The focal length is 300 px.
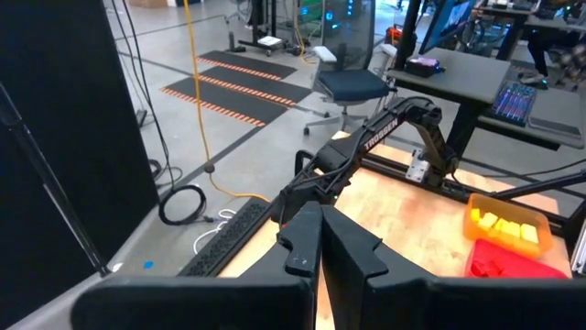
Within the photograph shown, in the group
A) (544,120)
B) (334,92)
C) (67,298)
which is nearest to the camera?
(544,120)

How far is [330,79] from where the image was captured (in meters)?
2.545

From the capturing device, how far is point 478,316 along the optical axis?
36 millimetres

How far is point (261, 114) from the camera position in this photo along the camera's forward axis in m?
3.168

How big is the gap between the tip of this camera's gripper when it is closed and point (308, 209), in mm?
13

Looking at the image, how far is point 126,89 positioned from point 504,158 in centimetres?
311.8

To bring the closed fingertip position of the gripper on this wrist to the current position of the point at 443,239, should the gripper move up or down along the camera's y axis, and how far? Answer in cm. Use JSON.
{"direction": "down", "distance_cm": 17.1}

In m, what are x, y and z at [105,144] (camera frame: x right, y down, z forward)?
(-0.928, -0.118, 1.440)

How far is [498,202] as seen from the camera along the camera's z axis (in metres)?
0.810

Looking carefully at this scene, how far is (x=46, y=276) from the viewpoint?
135.4cm

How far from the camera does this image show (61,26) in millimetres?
1123

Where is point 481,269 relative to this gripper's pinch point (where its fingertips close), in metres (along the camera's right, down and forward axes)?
(0.396, 0.201, 0.532)

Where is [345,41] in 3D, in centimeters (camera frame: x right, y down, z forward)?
(43.7, -110.0, 256.8)

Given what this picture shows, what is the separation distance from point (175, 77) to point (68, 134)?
2.886 m

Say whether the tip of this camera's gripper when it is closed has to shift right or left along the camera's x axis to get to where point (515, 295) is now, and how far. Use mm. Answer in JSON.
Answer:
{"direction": "right", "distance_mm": 16}

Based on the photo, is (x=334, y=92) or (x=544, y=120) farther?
(x=334, y=92)

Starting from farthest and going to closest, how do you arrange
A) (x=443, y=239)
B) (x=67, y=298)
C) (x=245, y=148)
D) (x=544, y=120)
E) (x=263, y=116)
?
1. (x=263, y=116)
2. (x=245, y=148)
3. (x=67, y=298)
4. (x=544, y=120)
5. (x=443, y=239)

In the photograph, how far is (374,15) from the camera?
2.493 m

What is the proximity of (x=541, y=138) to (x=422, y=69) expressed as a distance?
0.543 m

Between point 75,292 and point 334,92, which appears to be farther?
point 334,92

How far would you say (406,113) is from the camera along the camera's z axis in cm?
62.1

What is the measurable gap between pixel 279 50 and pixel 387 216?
186.02 inches

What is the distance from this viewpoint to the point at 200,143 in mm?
2665

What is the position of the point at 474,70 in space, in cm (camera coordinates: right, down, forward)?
(87.5, -47.9, 143.3)

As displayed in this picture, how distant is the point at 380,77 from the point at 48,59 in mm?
2390

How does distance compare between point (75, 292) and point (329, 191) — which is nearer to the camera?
point (329, 191)

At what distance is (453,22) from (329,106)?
6.590ft
